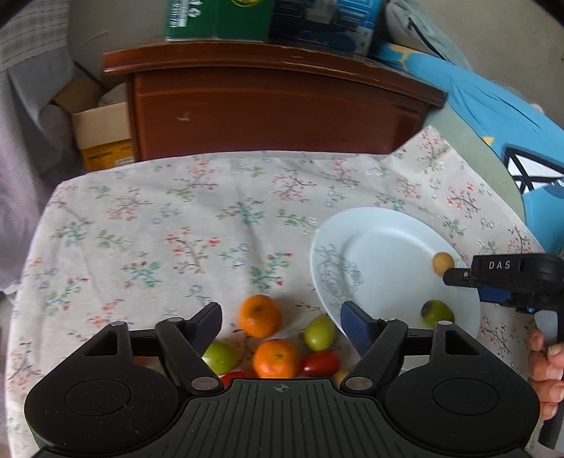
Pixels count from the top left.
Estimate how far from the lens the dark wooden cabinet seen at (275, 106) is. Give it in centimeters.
roughly 30.6 cm

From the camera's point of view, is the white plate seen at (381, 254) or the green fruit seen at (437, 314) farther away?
the white plate

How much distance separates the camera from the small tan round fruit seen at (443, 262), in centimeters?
roughly 25.8 cm

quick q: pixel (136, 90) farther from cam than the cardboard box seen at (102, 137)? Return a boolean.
false

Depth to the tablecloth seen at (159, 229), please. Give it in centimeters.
roughly 25.2 cm

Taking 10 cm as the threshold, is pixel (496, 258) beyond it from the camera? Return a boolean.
true

